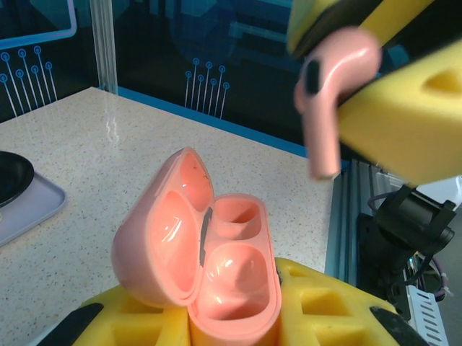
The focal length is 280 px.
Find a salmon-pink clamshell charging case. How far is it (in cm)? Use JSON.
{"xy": [191, 249], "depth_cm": 7.0}
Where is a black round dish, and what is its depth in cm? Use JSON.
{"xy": [16, 169], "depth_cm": 46.5}
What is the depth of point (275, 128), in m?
0.743
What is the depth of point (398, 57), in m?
0.564
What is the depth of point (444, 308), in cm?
41.6
